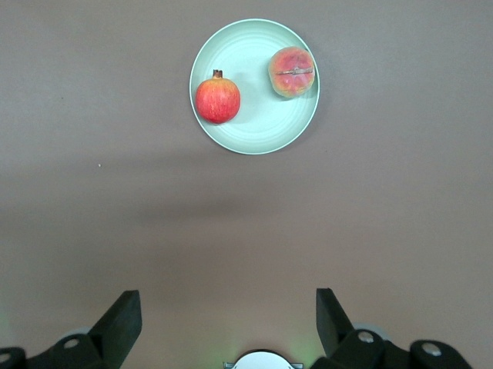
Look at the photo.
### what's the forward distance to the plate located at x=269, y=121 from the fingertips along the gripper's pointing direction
About 40.0 cm.

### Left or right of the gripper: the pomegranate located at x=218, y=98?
Left.

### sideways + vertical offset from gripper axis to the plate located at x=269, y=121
Right: 5.4 cm / up: 13.3 cm.

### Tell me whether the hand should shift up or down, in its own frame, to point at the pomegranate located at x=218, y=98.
Up.

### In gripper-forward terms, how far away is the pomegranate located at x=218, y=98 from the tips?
About 33.9 cm.

